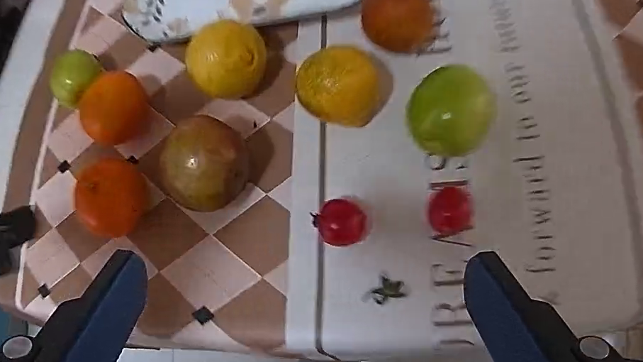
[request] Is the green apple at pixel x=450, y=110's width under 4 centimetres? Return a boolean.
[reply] False
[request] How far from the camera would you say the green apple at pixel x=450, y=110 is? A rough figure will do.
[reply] Approximately 26 centimetres.
